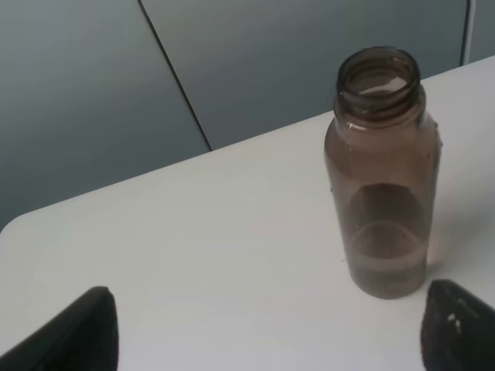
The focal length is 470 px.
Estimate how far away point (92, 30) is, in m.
0.545
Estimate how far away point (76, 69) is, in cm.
57.3
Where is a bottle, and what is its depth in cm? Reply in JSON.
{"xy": [384, 193], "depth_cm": 27.1}
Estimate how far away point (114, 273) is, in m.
0.453
